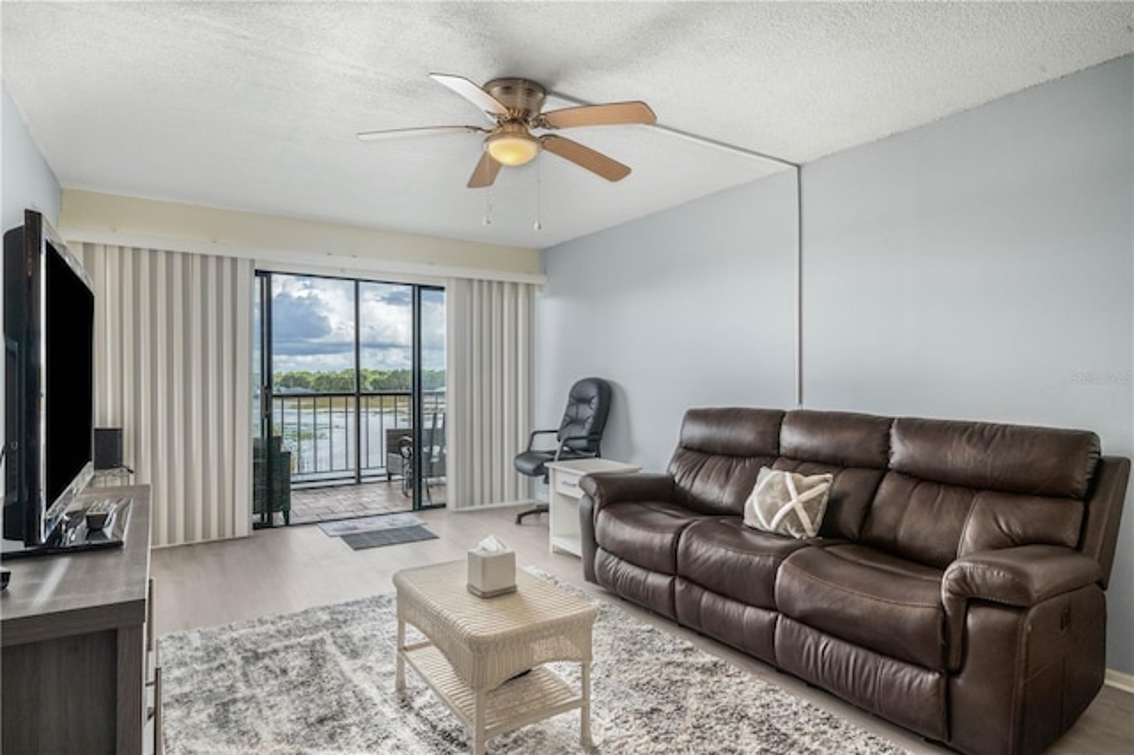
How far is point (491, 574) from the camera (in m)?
2.25
